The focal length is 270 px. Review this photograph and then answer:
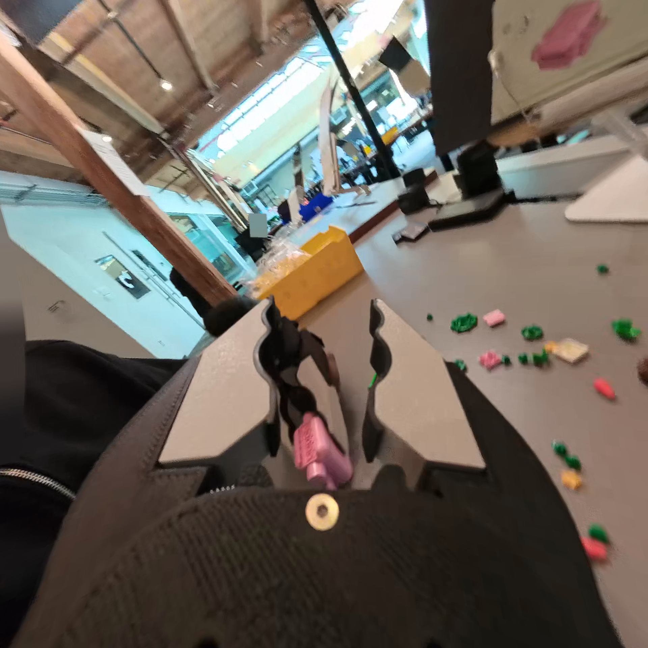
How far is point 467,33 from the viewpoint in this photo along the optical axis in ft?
0.99

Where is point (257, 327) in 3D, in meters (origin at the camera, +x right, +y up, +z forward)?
(-0.026, -0.001, 0.107)

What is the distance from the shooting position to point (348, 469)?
24.9 cm

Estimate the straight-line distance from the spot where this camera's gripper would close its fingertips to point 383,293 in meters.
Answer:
0.36

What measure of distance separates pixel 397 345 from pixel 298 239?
59.03 inches

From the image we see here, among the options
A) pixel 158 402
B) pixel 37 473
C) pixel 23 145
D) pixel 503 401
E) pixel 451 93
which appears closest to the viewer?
pixel 158 402

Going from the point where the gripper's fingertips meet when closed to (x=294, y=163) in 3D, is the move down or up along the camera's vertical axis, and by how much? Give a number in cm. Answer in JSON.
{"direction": "up", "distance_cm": 143.5}

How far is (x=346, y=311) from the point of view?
21.06 inches

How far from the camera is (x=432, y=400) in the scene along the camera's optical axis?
0.252ft

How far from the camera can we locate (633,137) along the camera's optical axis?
28.6 centimetres

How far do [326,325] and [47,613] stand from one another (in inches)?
19.66

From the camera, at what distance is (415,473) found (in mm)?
65

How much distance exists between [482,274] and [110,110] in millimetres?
5825

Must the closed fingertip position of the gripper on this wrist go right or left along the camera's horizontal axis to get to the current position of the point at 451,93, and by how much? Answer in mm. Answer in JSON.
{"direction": "right", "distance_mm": 159}

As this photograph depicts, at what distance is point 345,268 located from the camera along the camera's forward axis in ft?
2.06

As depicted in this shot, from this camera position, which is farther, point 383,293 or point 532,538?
point 383,293

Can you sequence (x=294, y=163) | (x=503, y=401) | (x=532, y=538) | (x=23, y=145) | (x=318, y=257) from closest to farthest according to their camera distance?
(x=532, y=538)
(x=503, y=401)
(x=318, y=257)
(x=294, y=163)
(x=23, y=145)

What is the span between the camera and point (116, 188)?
1662 mm

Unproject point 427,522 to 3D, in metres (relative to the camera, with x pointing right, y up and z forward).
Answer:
(0.018, -0.036, 0.049)

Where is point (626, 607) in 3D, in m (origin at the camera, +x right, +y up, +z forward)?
(0.136, -0.128, 0.123)

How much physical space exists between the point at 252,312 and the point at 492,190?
2.057 feet

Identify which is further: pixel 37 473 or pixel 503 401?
pixel 37 473

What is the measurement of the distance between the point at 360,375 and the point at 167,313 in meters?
5.15

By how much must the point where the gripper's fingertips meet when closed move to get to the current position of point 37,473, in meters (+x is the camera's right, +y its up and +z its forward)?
(-0.263, -0.151, 0.096)

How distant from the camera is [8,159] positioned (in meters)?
3.54

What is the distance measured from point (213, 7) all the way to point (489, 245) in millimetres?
5685

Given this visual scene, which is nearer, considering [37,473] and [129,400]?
[37,473]
